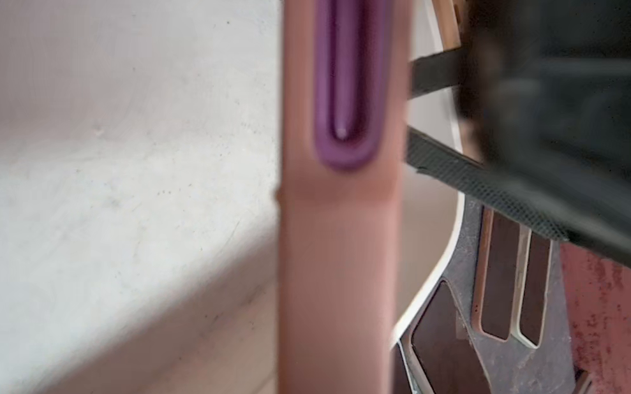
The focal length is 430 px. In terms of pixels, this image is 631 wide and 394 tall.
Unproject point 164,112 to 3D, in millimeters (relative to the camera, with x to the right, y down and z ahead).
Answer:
(-76, -40, 214)

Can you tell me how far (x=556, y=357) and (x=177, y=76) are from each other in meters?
0.60

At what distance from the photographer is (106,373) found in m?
0.19

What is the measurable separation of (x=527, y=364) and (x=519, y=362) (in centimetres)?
2.4

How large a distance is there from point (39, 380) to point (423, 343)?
0.27m

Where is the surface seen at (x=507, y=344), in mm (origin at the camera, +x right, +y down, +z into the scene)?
(213, 153, 480)

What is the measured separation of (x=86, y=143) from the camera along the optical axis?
189 millimetres

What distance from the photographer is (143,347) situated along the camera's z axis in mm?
204

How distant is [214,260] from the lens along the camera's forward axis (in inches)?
9.09

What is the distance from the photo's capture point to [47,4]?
180mm

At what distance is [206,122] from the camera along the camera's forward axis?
229mm

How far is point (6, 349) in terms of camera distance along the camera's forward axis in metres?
0.17

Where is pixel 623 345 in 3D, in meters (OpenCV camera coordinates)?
(0.454, 0.205, 0.641)

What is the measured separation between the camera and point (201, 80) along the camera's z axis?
228 millimetres

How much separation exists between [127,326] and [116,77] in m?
0.11

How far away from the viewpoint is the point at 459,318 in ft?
1.31
